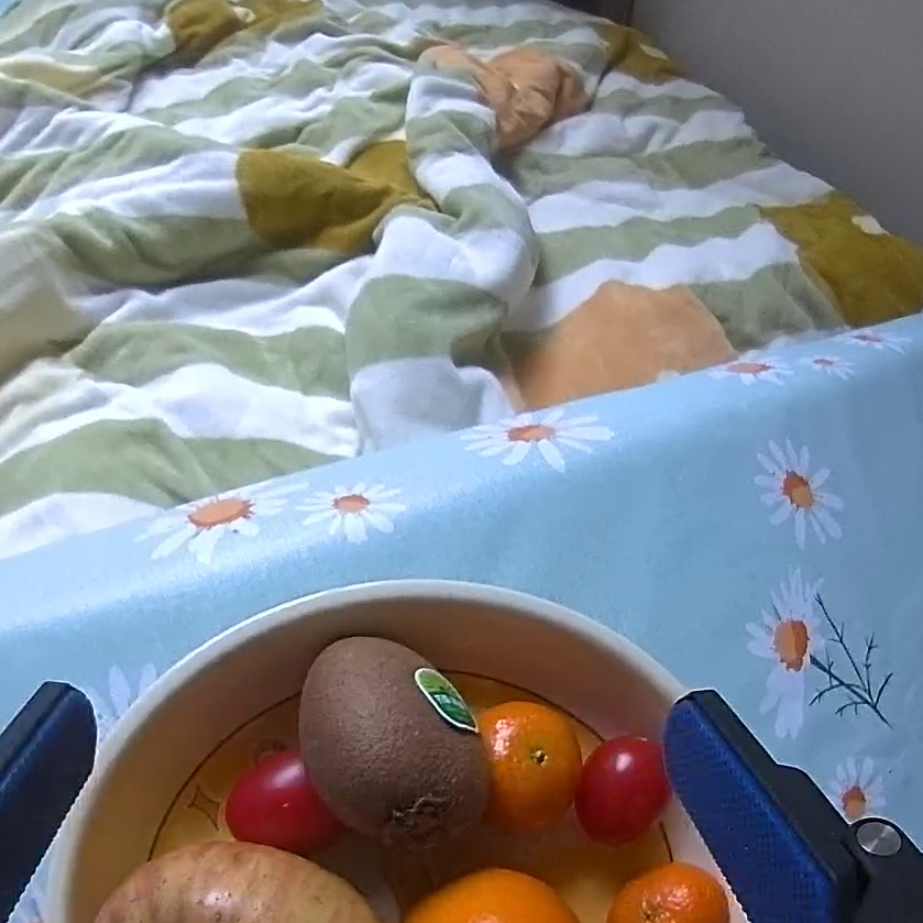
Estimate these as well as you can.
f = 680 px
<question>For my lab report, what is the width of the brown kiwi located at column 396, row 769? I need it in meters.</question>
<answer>0.041</answer>
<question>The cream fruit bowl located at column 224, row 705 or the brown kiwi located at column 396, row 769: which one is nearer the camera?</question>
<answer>brown kiwi</answer>
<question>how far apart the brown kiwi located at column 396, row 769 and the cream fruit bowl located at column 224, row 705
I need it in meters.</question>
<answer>0.060</answer>
